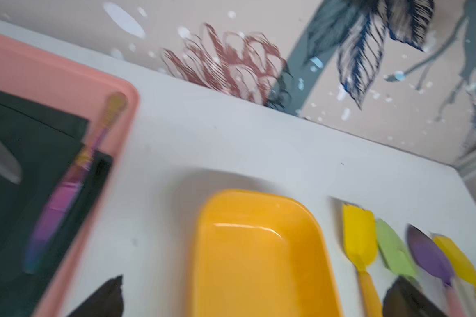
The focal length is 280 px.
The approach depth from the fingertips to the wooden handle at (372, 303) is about 173 millimeters.
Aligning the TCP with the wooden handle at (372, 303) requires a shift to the right.
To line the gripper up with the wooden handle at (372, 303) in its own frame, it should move 156 millimeters right and 273 millimeters down.
